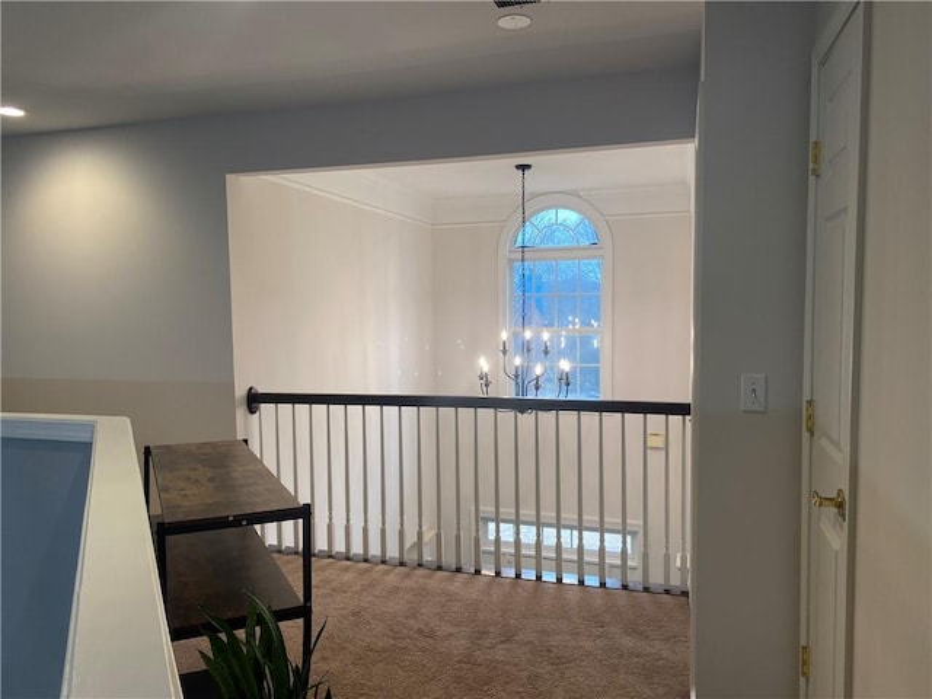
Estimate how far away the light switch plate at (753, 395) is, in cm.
202.7
